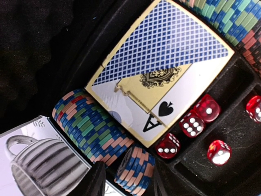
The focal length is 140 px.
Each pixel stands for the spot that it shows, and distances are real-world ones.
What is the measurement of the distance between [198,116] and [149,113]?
0.04 meters

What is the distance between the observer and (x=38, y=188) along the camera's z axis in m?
0.08

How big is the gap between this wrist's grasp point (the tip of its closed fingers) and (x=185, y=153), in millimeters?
46

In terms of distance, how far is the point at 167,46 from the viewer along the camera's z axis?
0.272ft

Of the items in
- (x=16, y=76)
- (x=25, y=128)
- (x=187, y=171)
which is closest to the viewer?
(x=16, y=76)

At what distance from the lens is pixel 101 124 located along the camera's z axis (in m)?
0.10

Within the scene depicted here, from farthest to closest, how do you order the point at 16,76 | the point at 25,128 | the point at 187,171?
the point at 25,128 > the point at 187,171 > the point at 16,76

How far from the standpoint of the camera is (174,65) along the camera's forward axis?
8.4cm

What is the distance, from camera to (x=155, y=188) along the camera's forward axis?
8.5 cm

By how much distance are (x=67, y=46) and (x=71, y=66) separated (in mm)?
15

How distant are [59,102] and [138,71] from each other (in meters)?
0.07

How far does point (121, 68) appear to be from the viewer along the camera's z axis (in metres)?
0.09

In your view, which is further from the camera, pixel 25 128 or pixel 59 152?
pixel 25 128

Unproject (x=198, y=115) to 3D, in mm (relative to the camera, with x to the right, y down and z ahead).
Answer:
(50, 14, 92)

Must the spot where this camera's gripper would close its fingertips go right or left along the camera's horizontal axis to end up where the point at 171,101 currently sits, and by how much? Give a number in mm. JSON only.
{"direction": "right", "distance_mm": 27}

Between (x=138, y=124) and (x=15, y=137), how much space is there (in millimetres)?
172

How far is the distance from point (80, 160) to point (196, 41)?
15.0cm

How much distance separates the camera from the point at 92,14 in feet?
0.26

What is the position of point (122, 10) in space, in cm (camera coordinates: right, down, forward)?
(-0.4, -5.6, 8.0)

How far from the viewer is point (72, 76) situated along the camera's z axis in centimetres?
9.7

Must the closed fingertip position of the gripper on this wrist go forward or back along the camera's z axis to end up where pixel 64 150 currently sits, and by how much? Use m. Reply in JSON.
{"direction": "forward", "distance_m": 0.035}

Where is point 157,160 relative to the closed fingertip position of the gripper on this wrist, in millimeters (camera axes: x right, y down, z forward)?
(22, -2, 7)

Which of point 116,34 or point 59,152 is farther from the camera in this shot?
point 59,152

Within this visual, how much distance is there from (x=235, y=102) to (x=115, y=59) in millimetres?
94

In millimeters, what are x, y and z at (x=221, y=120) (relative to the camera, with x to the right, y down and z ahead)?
(70, 18, 88)

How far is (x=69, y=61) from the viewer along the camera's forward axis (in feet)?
0.31

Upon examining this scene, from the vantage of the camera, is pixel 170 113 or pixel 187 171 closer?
pixel 170 113
